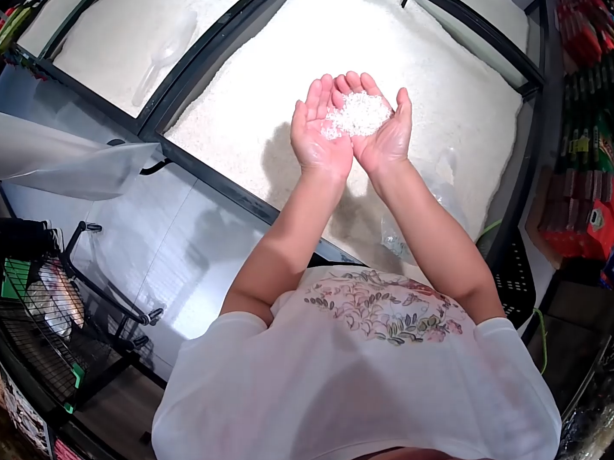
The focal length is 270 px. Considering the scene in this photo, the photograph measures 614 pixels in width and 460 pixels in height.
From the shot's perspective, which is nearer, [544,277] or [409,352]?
[409,352]

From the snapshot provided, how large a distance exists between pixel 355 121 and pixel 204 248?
1.133 metres

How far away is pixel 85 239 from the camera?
1.218 meters

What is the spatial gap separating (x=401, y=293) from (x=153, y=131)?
1.701 ft

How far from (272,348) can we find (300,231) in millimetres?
153

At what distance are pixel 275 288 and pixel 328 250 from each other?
0.510 ft

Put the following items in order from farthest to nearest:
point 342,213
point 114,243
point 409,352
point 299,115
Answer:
point 114,243 > point 342,213 > point 299,115 > point 409,352

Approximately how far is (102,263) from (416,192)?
1.668 metres

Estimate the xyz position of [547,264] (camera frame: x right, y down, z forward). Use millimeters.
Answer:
(1715, 267, 1292)

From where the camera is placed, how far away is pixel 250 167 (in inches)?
20.97

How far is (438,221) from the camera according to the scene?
0.288 metres

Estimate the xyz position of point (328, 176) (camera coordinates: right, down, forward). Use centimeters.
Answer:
(2.5, -6.1, 29.9)

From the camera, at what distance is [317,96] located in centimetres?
30.1

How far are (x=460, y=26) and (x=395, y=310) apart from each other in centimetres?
88.0

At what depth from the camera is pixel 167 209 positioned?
125.6 centimetres

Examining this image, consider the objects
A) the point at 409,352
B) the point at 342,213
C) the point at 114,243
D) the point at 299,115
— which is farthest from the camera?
the point at 114,243

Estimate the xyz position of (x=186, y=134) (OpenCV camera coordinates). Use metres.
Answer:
(-0.264, -0.207, 0.508)

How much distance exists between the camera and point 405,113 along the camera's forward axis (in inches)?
11.16

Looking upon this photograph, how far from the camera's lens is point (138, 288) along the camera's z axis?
1252 mm

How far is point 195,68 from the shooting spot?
1.439 feet

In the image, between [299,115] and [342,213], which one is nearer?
[299,115]

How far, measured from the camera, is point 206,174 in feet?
1.468
